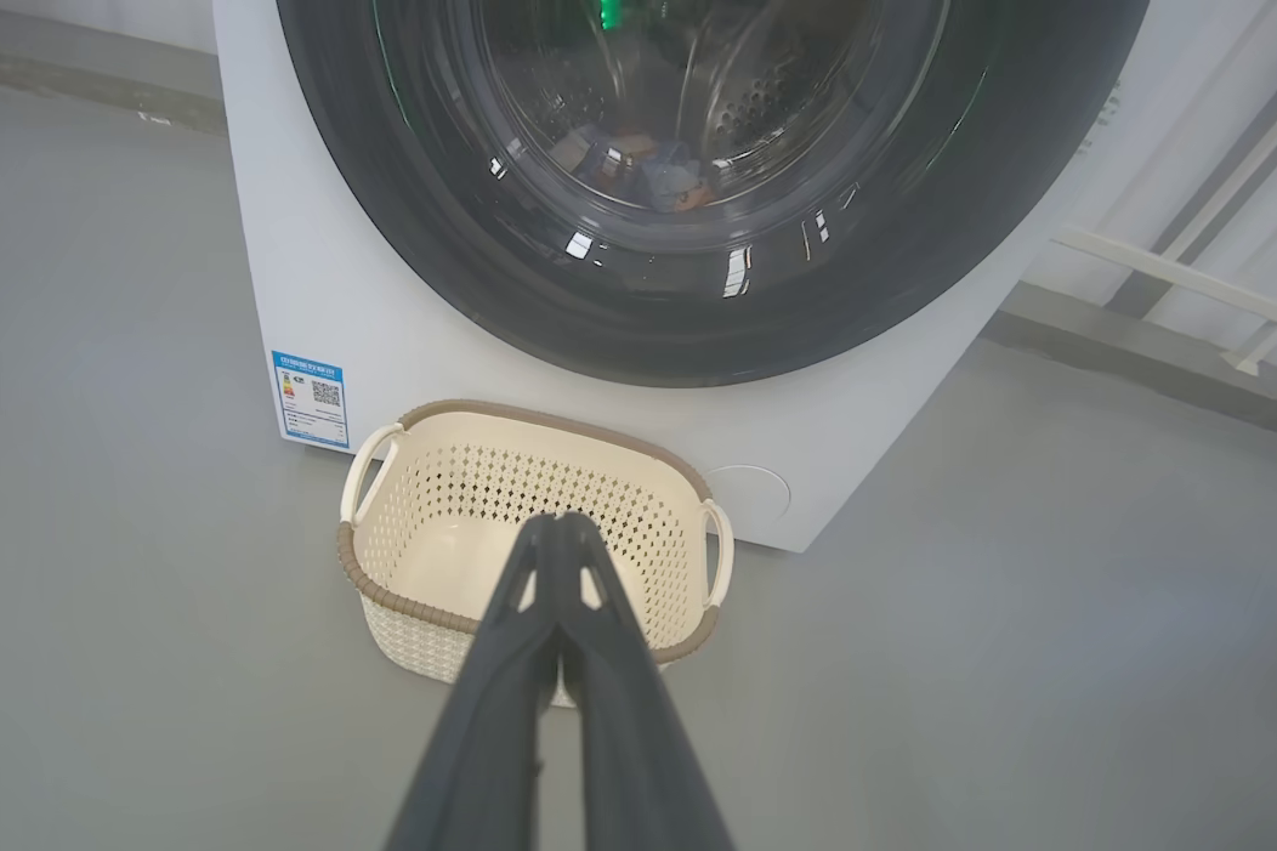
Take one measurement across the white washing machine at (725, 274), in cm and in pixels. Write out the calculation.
Real span: about 57.4 cm
Endpoints: (253, 274), (1020, 274)
Span in pixels = 1020 - 253 = 767 px
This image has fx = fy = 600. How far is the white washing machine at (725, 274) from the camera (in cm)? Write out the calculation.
Distance from the camera = focal length * real span / span in pixels = 600 * 57.4 / 767 = 44.9 cm
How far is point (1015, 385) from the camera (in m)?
1.085
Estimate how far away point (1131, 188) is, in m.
1.118
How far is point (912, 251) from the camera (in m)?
0.375
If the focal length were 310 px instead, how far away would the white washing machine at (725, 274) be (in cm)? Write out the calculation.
Distance from the camera = focal length * real span / span in pixels = 310 * 57.4 / 767 = 23.2 cm
